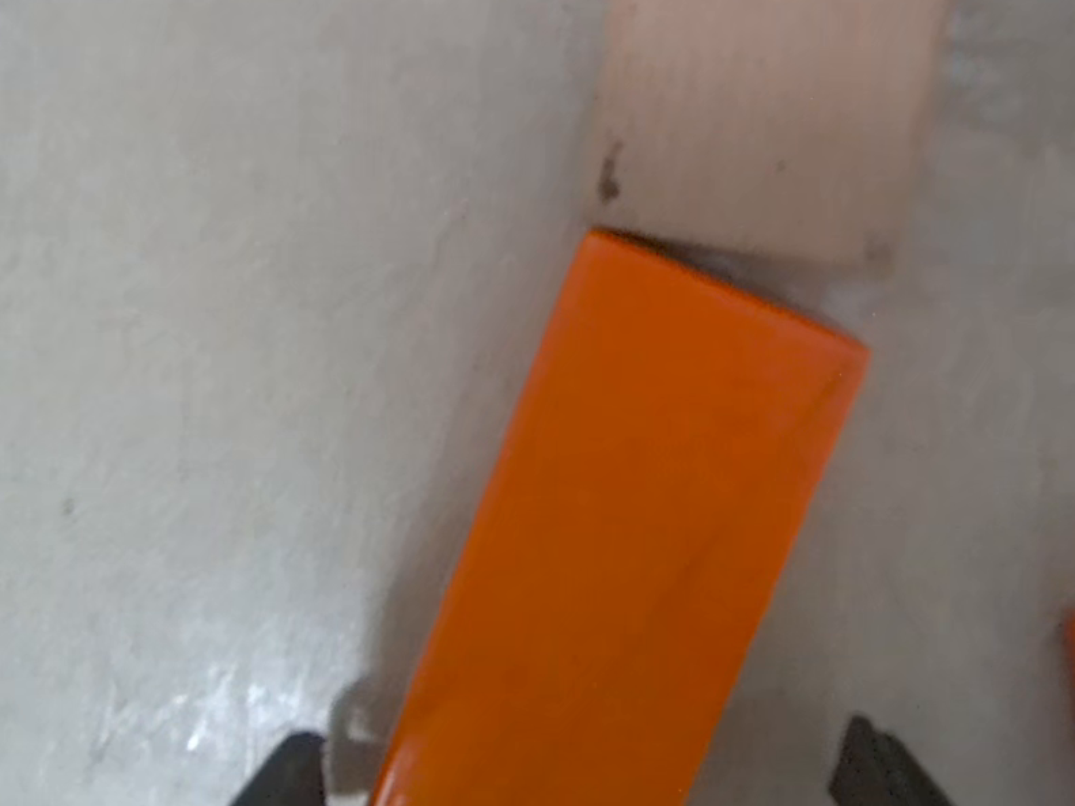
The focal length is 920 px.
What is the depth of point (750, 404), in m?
0.084
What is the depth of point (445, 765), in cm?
8.9
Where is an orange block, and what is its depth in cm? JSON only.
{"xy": [688, 394], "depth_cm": 8.4}
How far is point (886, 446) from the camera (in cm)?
9.9
